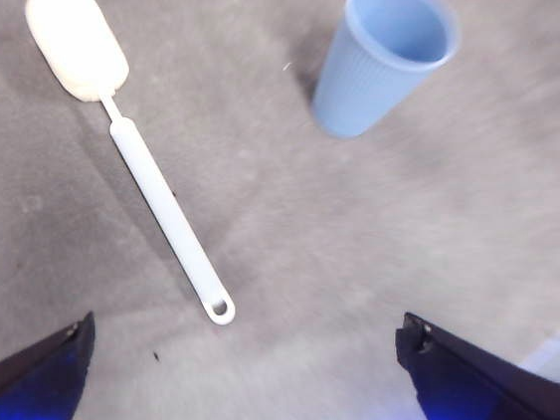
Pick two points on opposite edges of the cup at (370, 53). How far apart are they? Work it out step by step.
Real span ≈ 7.0 cm
Edge pixels: (342, 21), (406, 94)
Span in the image = √((406 - 342)² + (94 - 21)²) = 97 px
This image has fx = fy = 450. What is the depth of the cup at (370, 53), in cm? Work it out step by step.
Distance from the camera = focal length × real span / span in the image = 450 × 7.0 / 97 = 32.5 cm
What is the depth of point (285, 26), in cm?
43.6
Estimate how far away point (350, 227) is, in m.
0.370
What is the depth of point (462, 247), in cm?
38.5
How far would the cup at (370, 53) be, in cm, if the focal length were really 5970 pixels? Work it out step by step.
Distance from the camera = focal length × real span / span in the image = 5970 × 7.0 / 97 = 430.8 cm
